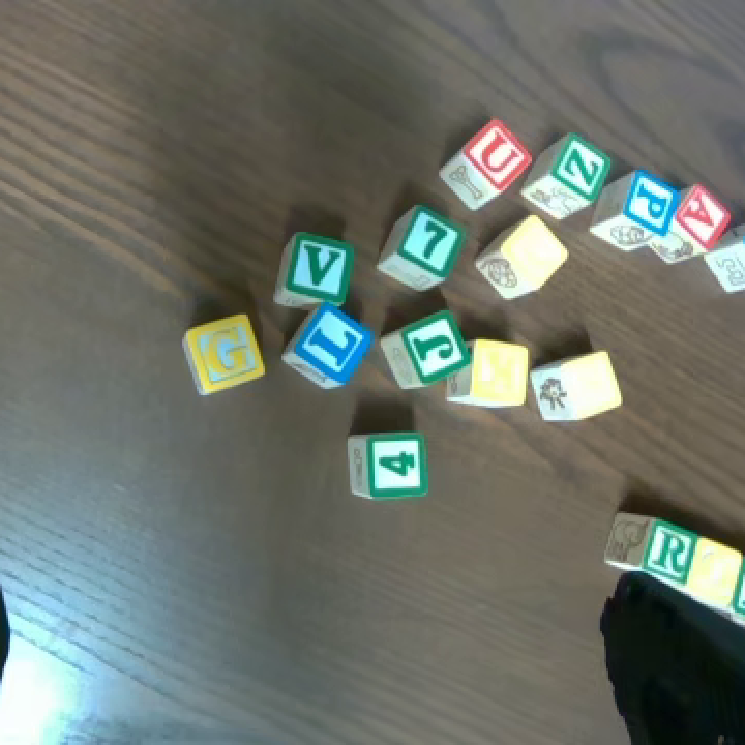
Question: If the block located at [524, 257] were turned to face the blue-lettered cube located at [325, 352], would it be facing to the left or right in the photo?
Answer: left

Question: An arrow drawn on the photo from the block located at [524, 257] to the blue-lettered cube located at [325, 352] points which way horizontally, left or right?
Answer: left

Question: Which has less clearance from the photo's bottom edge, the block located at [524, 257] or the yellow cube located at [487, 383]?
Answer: the yellow cube

